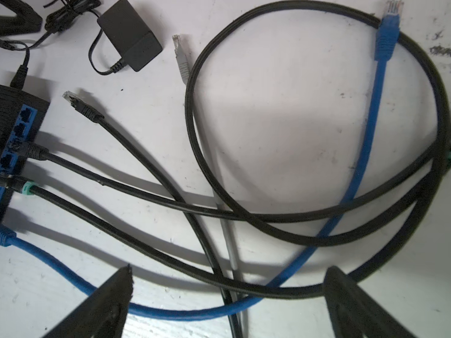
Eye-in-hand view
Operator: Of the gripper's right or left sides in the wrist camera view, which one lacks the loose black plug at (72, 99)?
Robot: right
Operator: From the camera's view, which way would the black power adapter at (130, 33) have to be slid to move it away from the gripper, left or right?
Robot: left
